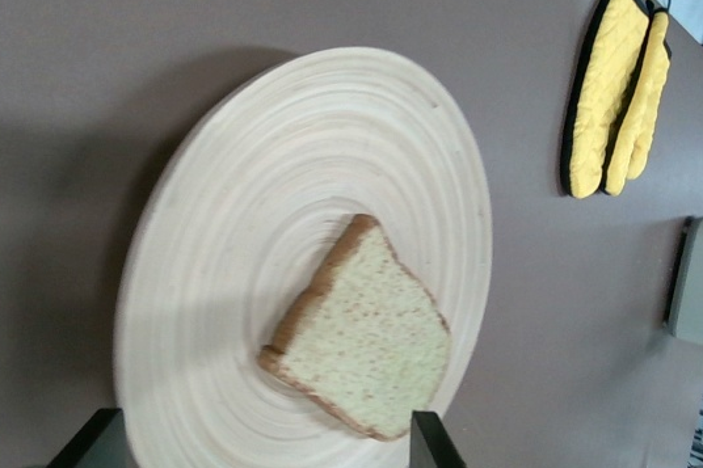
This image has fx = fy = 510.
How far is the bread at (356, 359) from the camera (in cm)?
35.0
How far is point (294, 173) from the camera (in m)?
0.29
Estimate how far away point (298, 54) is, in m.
0.30
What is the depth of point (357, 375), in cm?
33.6
